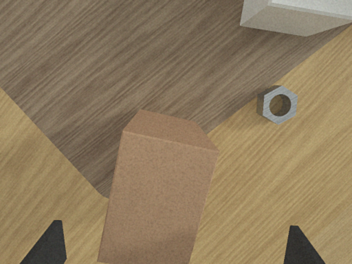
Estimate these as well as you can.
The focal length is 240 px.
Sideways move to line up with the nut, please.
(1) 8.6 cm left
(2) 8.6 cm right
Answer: (2)
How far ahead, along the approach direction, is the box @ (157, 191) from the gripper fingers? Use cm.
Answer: 1.3 cm
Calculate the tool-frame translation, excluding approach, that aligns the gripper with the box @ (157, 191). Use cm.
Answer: 0.8 cm left, 1.7 cm up
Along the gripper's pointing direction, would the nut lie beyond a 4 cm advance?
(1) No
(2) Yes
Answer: (2)
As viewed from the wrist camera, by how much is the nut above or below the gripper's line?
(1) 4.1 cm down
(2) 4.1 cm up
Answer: (2)
